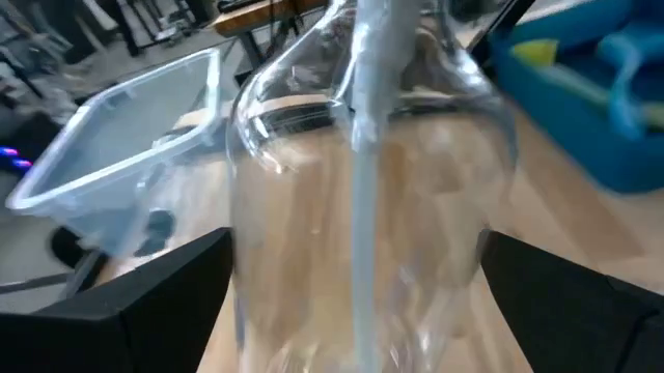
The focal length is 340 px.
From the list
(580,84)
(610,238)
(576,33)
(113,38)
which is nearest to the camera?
(610,238)

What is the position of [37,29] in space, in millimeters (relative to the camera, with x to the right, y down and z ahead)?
(-3444, -1865, 3875)

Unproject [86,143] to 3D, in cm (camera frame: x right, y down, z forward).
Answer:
(-28.6, -5.3, 38.5)

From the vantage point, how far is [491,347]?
23.0 centimetres

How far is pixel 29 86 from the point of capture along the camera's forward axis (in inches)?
135.79

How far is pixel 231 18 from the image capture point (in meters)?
1.382

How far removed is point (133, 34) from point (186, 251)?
577.9 cm

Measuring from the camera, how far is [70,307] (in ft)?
0.190

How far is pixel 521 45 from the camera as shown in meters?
0.406

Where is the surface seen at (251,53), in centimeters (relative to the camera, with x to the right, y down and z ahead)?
(-38.4, -63.6, 156.0)

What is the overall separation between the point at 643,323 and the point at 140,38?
5985mm

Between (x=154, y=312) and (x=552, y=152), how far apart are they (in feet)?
1.253

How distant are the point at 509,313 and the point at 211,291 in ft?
0.271

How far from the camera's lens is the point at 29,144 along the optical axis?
2730 millimetres

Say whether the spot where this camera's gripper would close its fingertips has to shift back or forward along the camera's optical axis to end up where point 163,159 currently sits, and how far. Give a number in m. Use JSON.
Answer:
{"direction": "forward", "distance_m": 0.158}

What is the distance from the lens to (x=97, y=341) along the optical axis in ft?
0.169

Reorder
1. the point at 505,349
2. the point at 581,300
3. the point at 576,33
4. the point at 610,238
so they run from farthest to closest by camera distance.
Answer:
the point at 576,33, the point at 610,238, the point at 505,349, the point at 581,300

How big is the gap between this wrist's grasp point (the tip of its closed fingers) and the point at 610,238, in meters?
0.255

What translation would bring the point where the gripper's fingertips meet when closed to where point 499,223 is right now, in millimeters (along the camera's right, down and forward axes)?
(138, 11, 190)

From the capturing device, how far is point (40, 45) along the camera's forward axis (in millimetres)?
3833

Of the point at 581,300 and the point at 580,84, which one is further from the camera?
the point at 580,84

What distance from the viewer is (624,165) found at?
0.262 metres

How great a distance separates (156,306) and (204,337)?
27mm

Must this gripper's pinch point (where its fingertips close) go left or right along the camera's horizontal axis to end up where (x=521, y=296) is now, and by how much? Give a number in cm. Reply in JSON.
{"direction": "right", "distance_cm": 4.0}

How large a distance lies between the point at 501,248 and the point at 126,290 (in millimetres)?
95

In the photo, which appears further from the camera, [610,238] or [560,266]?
[610,238]
